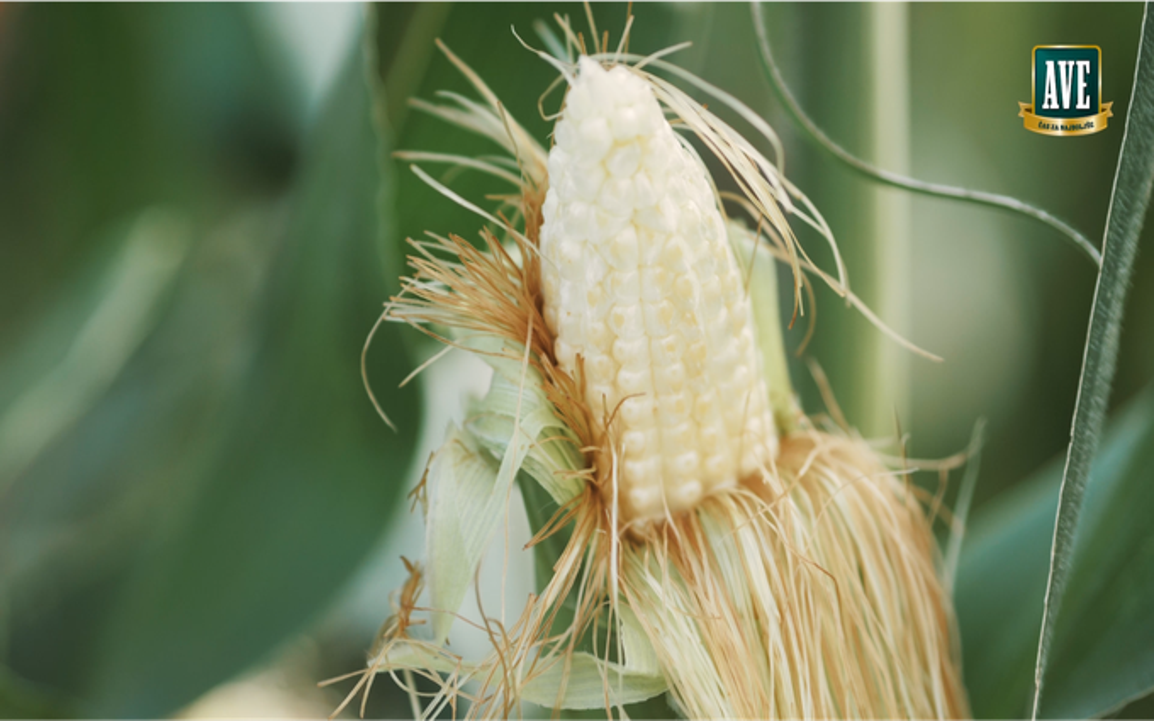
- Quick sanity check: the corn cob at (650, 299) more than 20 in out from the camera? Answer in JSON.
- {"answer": false}
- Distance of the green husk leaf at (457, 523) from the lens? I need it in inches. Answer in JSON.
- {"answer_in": 8.3}
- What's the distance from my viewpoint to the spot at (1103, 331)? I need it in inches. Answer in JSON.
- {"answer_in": 7.7}
